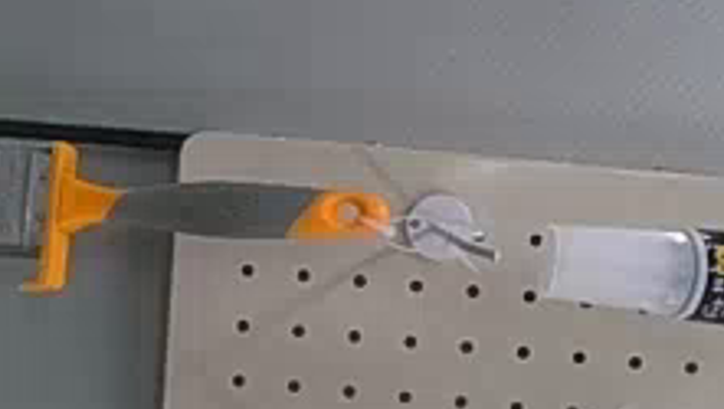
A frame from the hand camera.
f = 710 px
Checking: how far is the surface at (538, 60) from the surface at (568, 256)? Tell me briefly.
About 17.4 centimetres apart.
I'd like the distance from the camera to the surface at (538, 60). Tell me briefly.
Approximately 40.6 centimetres.
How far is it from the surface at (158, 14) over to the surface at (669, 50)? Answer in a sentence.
That's roughly 28.3 centimetres.
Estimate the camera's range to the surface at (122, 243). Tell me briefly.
Close to 38.8 centimetres.
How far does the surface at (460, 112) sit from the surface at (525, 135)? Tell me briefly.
3.8 centimetres or so.
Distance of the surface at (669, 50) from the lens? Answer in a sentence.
That's 40.8 centimetres.
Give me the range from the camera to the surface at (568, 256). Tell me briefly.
Somewhere near 26.4 centimetres.
